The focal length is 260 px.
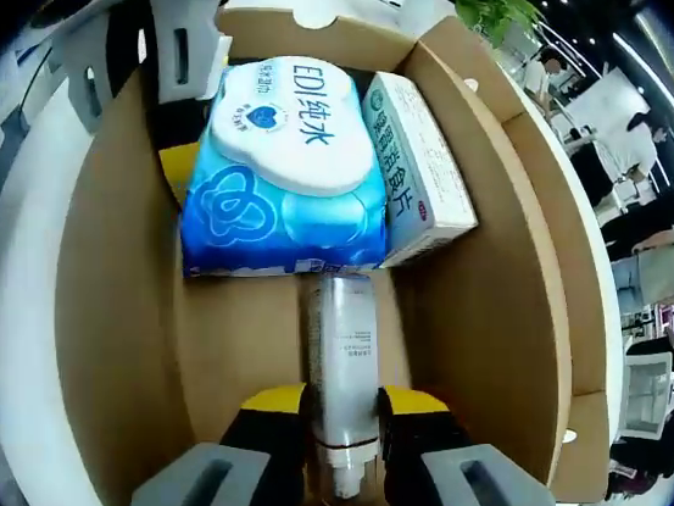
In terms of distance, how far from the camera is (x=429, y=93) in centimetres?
13.4

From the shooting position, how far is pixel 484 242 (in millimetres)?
107

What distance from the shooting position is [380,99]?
0.450 feet

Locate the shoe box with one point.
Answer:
[110, 342]

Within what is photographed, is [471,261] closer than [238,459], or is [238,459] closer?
[238,459]

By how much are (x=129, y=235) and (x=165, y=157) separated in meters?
0.045

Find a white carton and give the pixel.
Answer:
[421, 171]

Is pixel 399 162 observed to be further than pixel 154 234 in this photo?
Yes

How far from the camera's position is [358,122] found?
118 mm

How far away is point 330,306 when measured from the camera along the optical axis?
0.112m

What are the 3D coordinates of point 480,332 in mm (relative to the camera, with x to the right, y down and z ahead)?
(69, 37, 105)

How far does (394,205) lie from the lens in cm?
13.2

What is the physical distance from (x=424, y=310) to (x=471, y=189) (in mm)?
75

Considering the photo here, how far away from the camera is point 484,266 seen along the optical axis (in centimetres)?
10.7

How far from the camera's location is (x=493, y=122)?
5.87 inches

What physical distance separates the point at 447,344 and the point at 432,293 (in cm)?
3.1

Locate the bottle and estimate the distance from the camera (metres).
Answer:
[339,366], 0.102 metres

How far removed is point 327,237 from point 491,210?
7.7 cm

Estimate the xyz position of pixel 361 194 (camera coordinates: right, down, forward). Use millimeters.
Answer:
(10, -25, 109)

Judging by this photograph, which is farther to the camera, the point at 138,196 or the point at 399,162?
the point at 399,162

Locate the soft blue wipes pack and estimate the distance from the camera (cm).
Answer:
(280, 171), 9.3 cm
